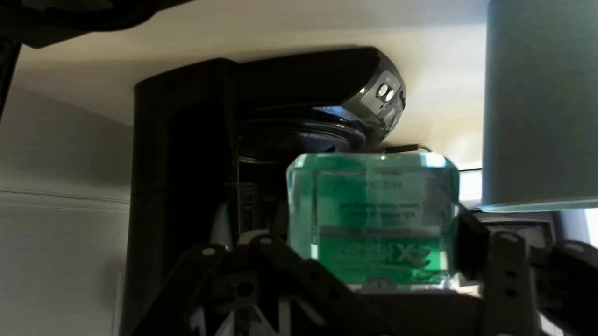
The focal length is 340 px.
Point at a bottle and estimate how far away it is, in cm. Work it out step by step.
Location: (374, 201)
Opposite edges: (289, 221), (455, 221)
Apparent size = 455 - 289 = 166 px
True size ≈ 6.7 cm
Depth = focal length × true size / apparent size = 340 × 6.7 / 166 = 13.7 cm
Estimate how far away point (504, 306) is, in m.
0.080
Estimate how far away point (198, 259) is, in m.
0.107
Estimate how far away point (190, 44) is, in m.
0.256
